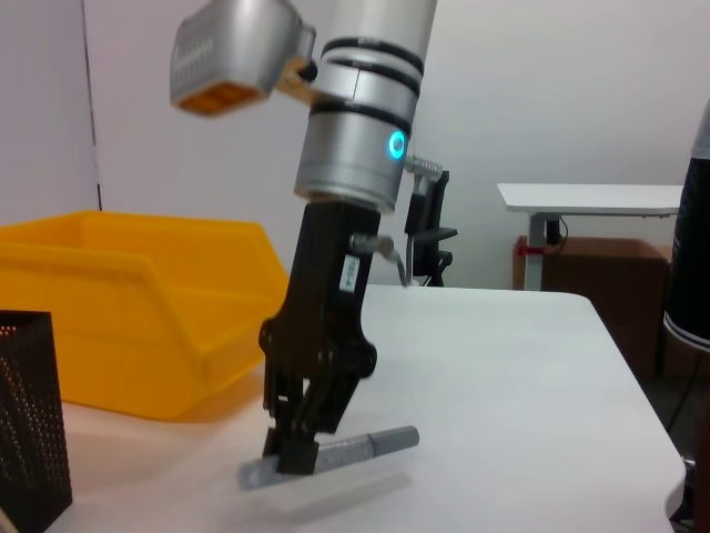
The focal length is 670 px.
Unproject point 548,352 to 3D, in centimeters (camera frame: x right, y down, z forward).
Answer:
(17.6, 7.3, 59.6)

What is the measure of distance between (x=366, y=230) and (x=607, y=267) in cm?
211.7

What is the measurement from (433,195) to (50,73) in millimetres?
1228

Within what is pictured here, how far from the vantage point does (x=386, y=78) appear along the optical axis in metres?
0.34

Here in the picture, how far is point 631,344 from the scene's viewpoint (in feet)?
7.62

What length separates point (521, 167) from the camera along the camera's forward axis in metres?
2.65

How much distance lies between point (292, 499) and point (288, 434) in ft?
0.19

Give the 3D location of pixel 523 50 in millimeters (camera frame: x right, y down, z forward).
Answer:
(656, -820, 2547)

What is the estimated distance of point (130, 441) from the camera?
0.44 m

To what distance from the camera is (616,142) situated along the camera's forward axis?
101.78 inches

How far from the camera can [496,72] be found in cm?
258.0

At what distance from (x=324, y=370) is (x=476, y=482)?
133mm

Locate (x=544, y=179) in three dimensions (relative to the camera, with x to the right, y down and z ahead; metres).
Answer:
(0.768, -0.353, 2.654)

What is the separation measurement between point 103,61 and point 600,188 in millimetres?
1906

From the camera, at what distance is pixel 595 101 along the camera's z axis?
100.76 inches

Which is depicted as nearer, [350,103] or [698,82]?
[350,103]

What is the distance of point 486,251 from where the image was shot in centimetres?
276.3

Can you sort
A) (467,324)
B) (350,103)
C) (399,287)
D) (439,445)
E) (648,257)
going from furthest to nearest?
(648,257), (399,287), (467,324), (439,445), (350,103)

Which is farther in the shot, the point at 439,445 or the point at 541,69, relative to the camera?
the point at 541,69

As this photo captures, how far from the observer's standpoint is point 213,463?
0.42m

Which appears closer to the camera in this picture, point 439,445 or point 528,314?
point 439,445

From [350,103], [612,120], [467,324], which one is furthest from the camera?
[612,120]

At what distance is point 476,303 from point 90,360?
0.42m
